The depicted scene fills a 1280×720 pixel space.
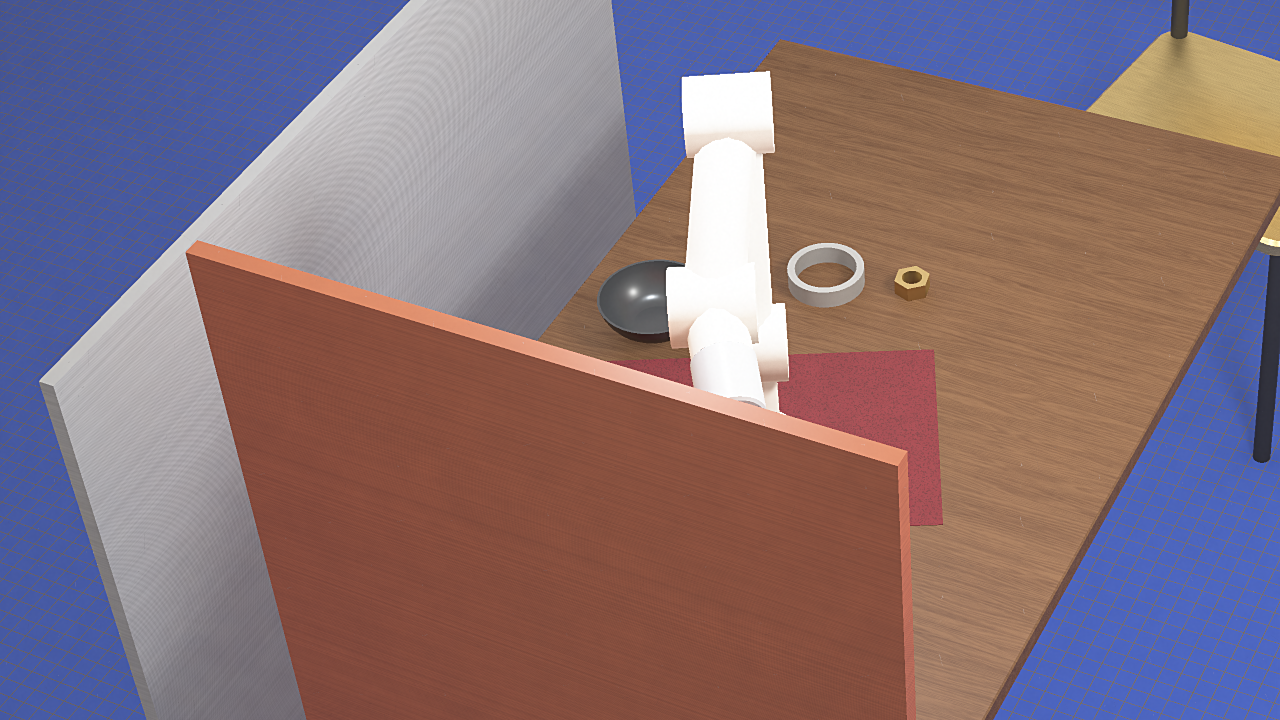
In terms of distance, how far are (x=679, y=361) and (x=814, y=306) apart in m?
0.19

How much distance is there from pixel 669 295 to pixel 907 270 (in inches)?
21.75

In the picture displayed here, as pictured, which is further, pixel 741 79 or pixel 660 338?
pixel 660 338

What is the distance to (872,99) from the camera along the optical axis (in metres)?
3.64

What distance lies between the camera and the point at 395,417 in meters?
2.64

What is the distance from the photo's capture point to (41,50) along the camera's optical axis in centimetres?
558.1

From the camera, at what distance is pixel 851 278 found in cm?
333.5

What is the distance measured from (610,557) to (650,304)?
789mm

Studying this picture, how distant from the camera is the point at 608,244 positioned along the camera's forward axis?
408.7 centimetres

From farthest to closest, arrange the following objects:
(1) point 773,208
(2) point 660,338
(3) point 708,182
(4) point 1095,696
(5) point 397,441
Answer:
(4) point 1095,696 → (1) point 773,208 → (2) point 660,338 → (3) point 708,182 → (5) point 397,441

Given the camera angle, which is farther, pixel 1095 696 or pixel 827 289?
pixel 1095 696

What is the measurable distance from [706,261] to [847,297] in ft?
1.59

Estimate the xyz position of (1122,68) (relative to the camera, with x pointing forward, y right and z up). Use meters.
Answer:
(5.213, 0.918, 0.555)

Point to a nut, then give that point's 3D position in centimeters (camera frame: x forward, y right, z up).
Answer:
(907,286), at (332.0, 32.4, 8.9)

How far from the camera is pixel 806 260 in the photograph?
11.110ft

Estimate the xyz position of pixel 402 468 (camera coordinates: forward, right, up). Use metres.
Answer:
(2.691, -0.233, -0.107)

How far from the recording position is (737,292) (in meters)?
2.87

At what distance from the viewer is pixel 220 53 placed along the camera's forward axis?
5516 millimetres
